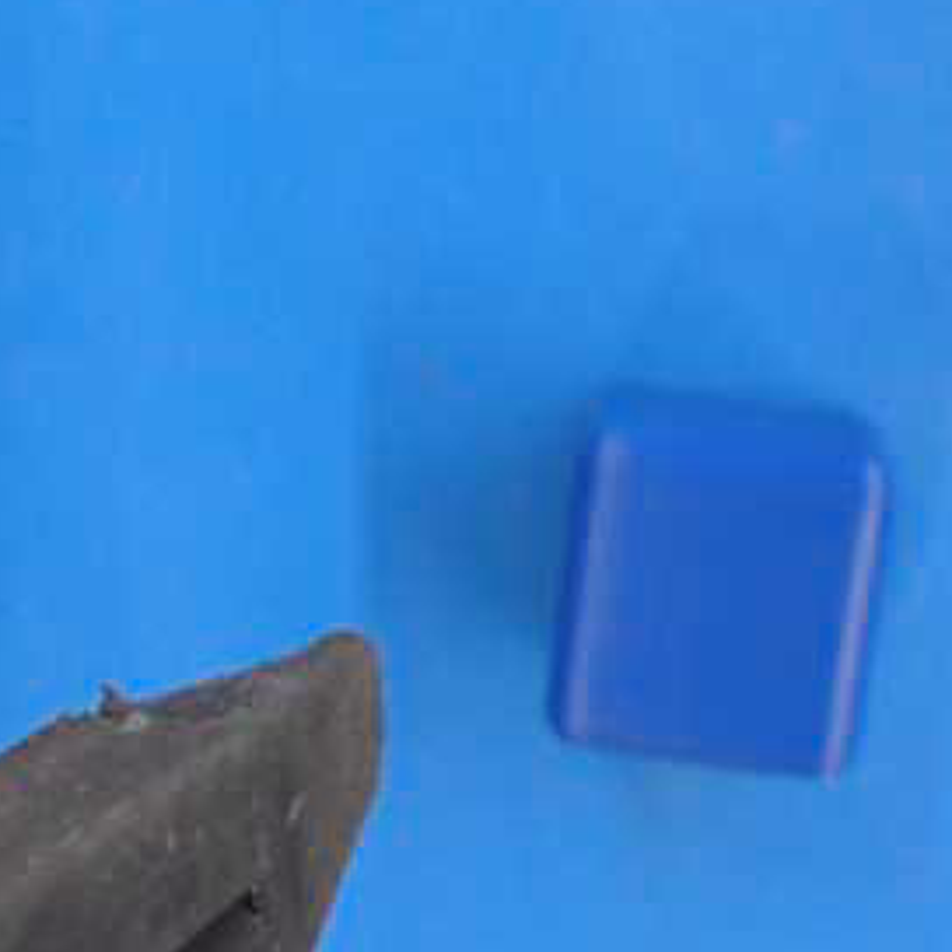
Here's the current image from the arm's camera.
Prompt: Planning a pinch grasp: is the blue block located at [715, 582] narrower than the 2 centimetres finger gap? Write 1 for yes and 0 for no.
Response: 0

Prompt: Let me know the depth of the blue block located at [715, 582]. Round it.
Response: 28 centimetres

